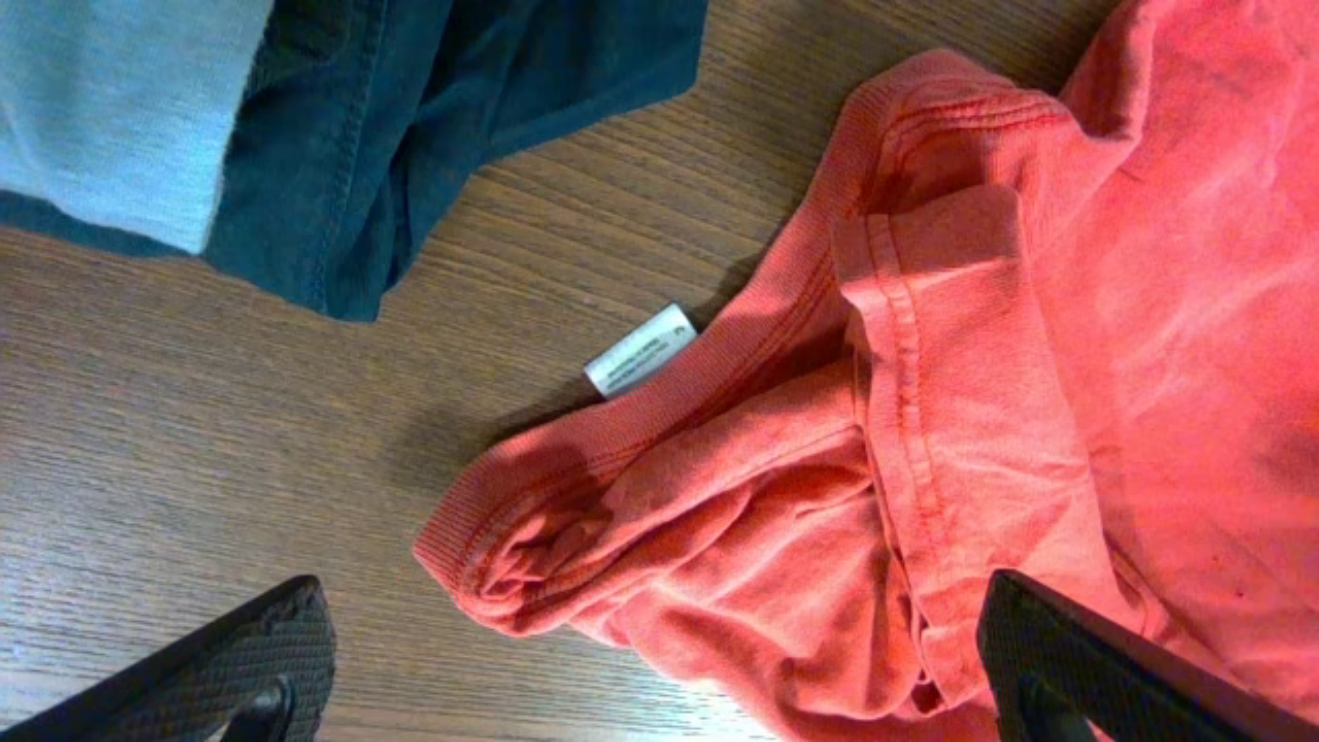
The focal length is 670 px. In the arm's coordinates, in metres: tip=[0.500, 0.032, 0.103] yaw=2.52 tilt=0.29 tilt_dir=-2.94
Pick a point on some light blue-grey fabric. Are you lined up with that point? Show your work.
Light blue-grey fabric: pixel (126, 71)
Going straight down, the gripper lands at: (589, 401)
Offset right in the picture ~ -0.074 m
Offset up in the picture ~ 0.075 m
Picture right, in the arm's axes = (cos(yaw), sin(yaw)) = (cos(2.52), sin(2.52)) = (-0.813, 0.582)
Picture up, in the arm's axes = (-sin(yaw), cos(yaw)) = (-0.582, -0.813)
Move = offset right * picture right + offset up * picture up = -0.074 * (-0.813, 0.582) + 0.075 * (-0.582, -0.813) = (0.017, -0.104) m
Goal = tip + move = (0.500, 0.032) + (0.017, -0.104) = (0.517, -0.072) m
Length of the move = sqrt(0.017**2 + (-0.104)**2) = 0.105 m
Lined up (within 0.02 m)? 0.105 >= 0.02, so no
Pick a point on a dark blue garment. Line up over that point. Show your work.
Dark blue garment: pixel (404, 89)
Going straight down, the gripper lands at: (589, 401)
Offset right in the picture ~ -0.040 m
Offset up in the picture ~ 0.080 m
Picture right, in the arm's axes = (cos(yaw), sin(yaw)) = (cos(2.52), sin(2.52)) = (-0.813, 0.582)
Picture up, in the arm's axes = (-sin(yaw), cos(yaw)) = (-0.582, -0.813)
Move = offset right * picture right + offset up * picture up = -0.040 * (-0.813, 0.582) + 0.080 * (-0.582, -0.813) = (-0.014, -0.088) m
Goal = tip + move = (0.500, 0.032) + (-0.014, -0.088) = (0.486, -0.056) m
Length of the move = sqrt((-0.014)**2 + (-0.088)**2) = 0.089 m
Lined up to begin with (within 0.02 m)? 0.089 >= 0.02, so no
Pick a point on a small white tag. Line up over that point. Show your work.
Small white tag: pixel (652, 343)
Going straight down, the gripper lands at: (589, 401)
Offset right in the picture ~ 0.019 m
Offset up in the picture ~ 0.017 m
Picture right, in the arm's axes = (cos(yaw), sin(yaw)) = (cos(2.52), sin(2.52)) = (-0.813, 0.582)
Picture up, in the arm's axes = (-sin(yaw), cos(yaw)) = (-0.582, -0.813)
Move = offset right * picture right + offset up * picture up = 0.019 * (-0.813, 0.582) + 0.017 * (-0.582, -0.813) = (-0.025, -0.003) m
Goal = tip + move = (0.500, 0.032) + (-0.025, -0.003) = (0.475, 0.029) m
Length of the move = sqrt((-0.025)**2 + (-0.003)**2) = 0.025 m
Lined up to begin with (within 0.02 m)? 0.025 >= 0.02, so no
